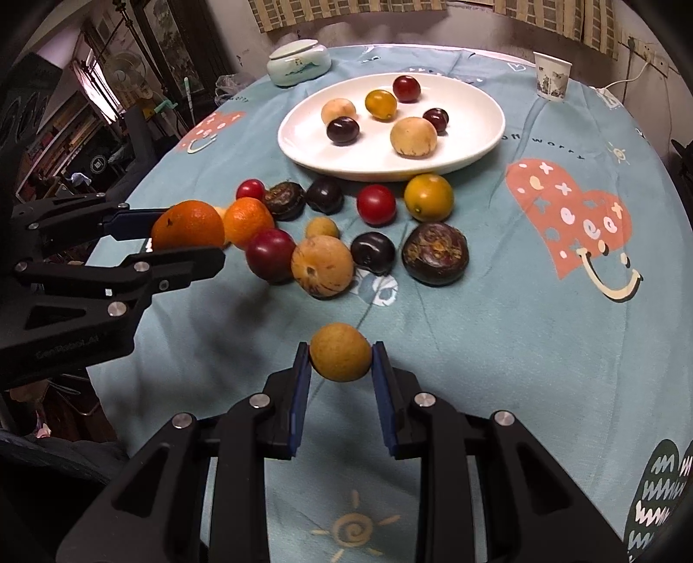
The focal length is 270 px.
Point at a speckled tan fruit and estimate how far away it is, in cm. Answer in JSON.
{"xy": [340, 352], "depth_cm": 10.6}
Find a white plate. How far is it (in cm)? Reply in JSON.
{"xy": [477, 120], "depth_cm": 23.1}
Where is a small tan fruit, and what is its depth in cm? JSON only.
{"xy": [412, 135], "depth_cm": 20.6}
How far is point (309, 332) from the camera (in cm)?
17.7
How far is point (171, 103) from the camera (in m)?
1.158
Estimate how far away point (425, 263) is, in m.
0.161
